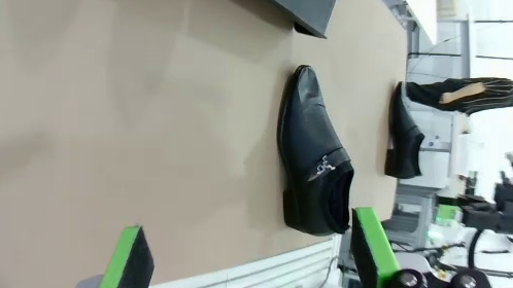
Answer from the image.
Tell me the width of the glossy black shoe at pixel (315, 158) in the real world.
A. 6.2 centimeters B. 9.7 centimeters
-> B
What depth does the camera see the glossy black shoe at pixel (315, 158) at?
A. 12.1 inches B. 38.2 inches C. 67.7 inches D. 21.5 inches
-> D
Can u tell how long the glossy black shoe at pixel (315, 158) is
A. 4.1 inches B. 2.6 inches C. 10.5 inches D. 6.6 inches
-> C
